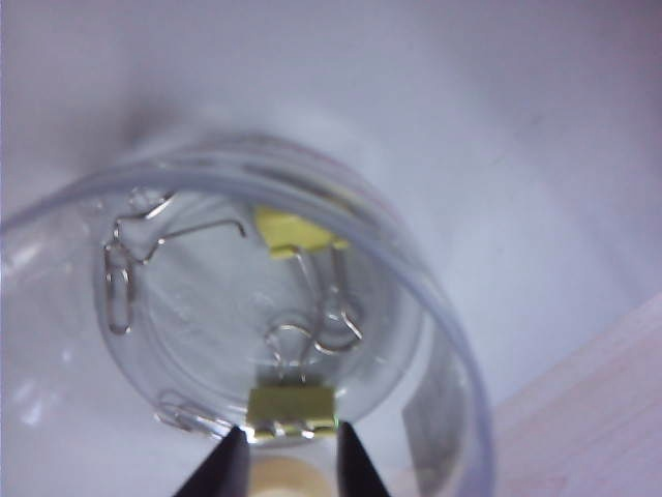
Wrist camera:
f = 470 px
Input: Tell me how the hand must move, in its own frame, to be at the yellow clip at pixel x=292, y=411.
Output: 5 millimetres to the left; 32 millimetres down; 35 millimetres forward
